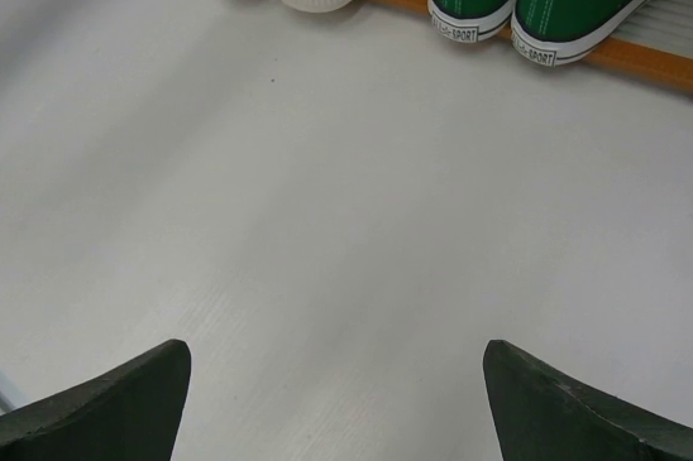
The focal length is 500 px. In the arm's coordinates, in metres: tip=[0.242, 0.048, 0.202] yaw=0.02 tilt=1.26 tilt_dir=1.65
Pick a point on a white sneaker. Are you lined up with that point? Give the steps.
White sneaker: pixel (326, 3)
Spot straight below the gripper: (385, 425)
Error right in the picture ≈ -0.037 m
Error up in the picture ≈ 0.339 m
Picture right, in the arm's axes = (cos(yaw), sin(yaw)) = (cos(0.02), sin(0.02)) = (1.000, 0.020)
Picture up, in the arm's axes = (-sin(yaw), cos(yaw)) = (-0.020, 1.000)
Move = error right × picture right + error up × picture up = -0.037 × (1.000, 0.020) + 0.339 × (-0.020, 1.000) = (-0.044, 0.338) m
Target = tip + move = (0.242, 0.048) + (-0.044, 0.338) = (0.198, 0.386) m
Distance to move = √((-0.044)² + 0.338²) = 0.341 m
Lined up (within 0.02 m)? 0.341 ≥ 0.02, so no
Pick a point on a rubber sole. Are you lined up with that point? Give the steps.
Rubber sole: pixel (545, 53)
Spot straight below the gripper: (385, 425)
Error right in the picture ≈ 0.126 m
Error up in the picture ≈ 0.254 m
Picture right, in the arm's axes = (cos(yaw), sin(yaw)) = (cos(0.02), sin(0.02)) = (1.000, 0.020)
Picture up, in the arm's axes = (-sin(yaw), cos(yaw)) = (-0.020, 1.000)
Move = error right × picture right + error up × picture up = 0.126 × (1.000, 0.020) + 0.254 × (-0.020, 1.000) = (0.121, 0.257) m
Target = tip + move = (0.242, 0.048) + (0.121, 0.257) = (0.363, 0.305) m
Distance to move = √(0.121² + 0.257²) = 0.284 m
Lined up (within 0.02 m)? 0.284 ≥ 0.02, so no
